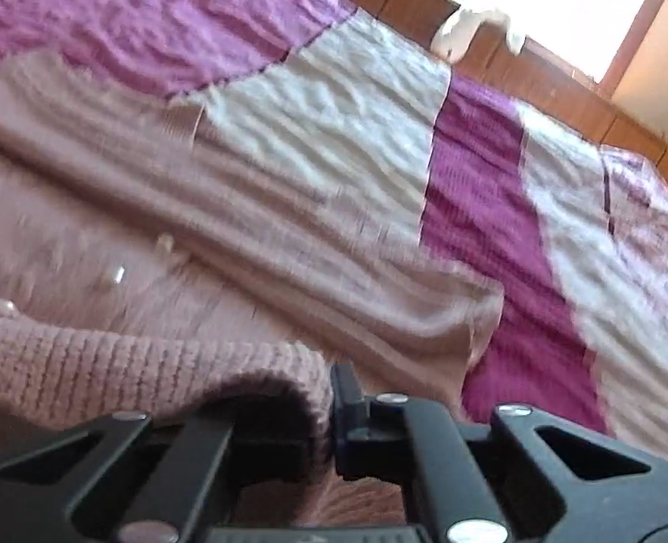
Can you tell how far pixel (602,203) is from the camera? 103.9 centimeters, roughly.
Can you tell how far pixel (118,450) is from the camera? 7.6 centimeters, roughly.
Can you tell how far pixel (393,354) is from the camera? 34.1 centimeters, roughly.
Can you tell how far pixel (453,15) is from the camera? 211.5 centimeters, roughly.
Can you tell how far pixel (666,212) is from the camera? 112.4 centimeters, roughly.
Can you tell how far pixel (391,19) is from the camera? 223.7 centimeters, roughly.
